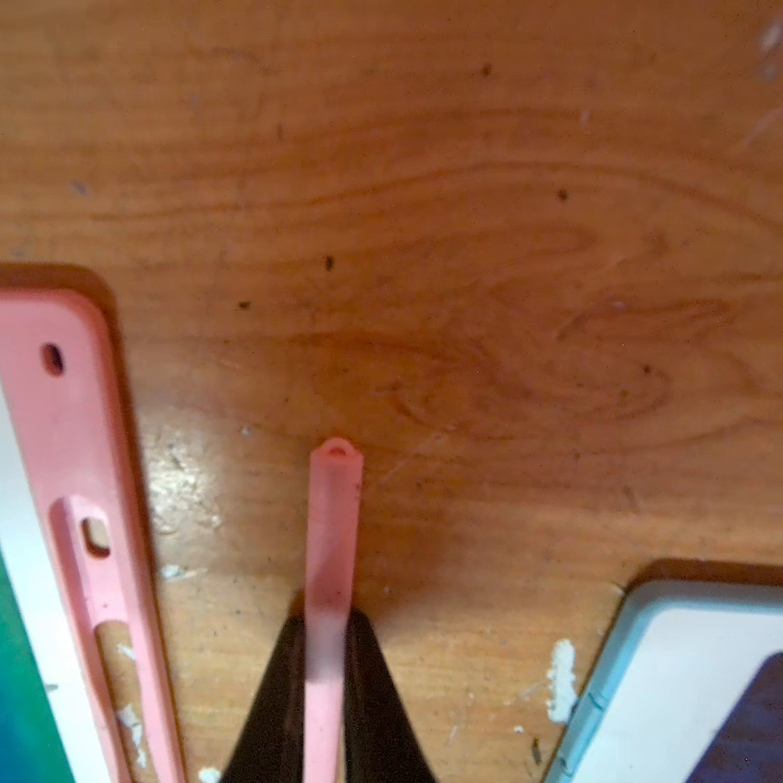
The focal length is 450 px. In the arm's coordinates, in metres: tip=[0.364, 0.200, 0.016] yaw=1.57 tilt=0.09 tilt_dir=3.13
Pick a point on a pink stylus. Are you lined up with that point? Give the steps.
Pink stylus: pixel (334, 462)
Where the gripper would land: (333, 645)
Offset right in the picture ≈ 0.000 m
Offset up in the picture ≈ 0.043 m
Picture right, in the arm's axes = (cos(yaw), sin(yaw)) = (cos(1.57), sin(1.57)) = (0.001, 1.000)
Picture up, in the arm's axes = (-sin(yaw), cos(yaw)) = (-1.000, 0.001)
Move = offset right × picture right + offset up × picture up = 0.000 × (0.001, 1.000) + 0.043 × (-1.000, 0.001) = (-0.043, 0.000) m
New position = tip + move = (0.364, 0.200) + (-0.043, 0.000) = (0.321, 0.200) m
Distance to move = √((-0.043)² + 0.000²) = 0.043 m
Lined up (within 0.02 m)? 0.043 ≥ 0.02, so no
